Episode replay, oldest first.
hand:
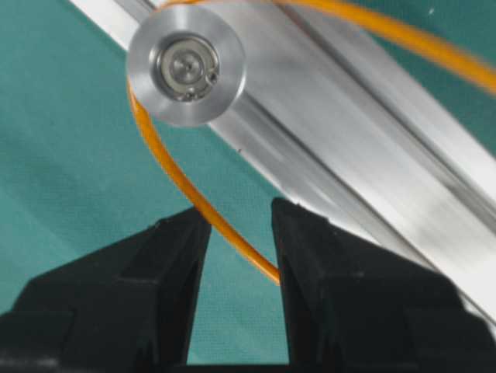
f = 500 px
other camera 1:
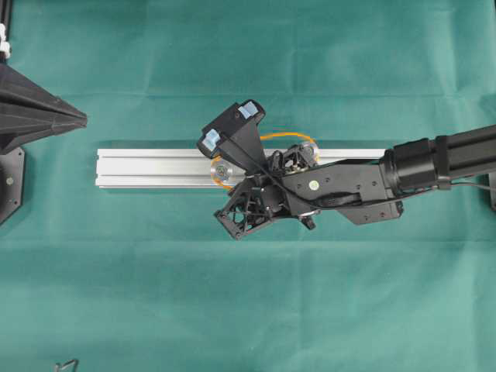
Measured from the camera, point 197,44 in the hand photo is 13 cm away.
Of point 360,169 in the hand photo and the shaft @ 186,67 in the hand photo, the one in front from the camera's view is the shaft @ 186,67 in the hand photo.
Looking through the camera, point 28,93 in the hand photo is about 20 cm away.
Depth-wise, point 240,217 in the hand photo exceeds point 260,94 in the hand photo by 4 cm.
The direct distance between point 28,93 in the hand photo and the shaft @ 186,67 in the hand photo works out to 10 cm.
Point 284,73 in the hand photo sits 17 cm from the camera.
